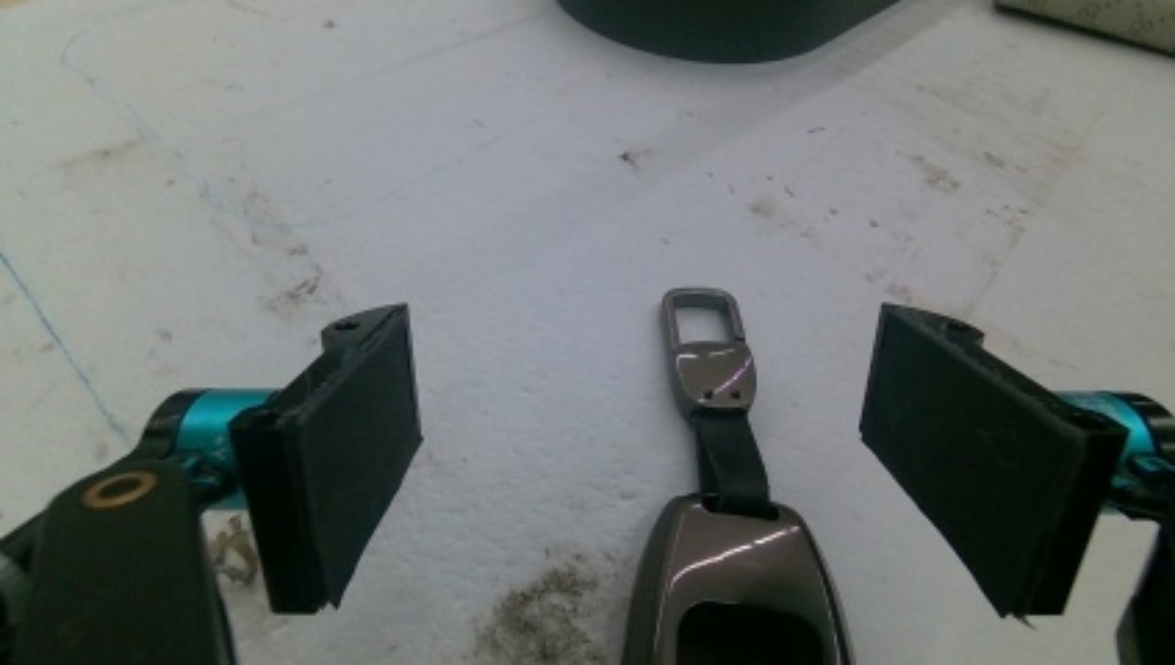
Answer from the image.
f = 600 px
What's the camera's distance to the metal clasp near (710, 367) in inches? No need to be exact. Digits only.
6

The metal clasp near (710, 367): how wide in inches? No need to be exact. Digits only.
1

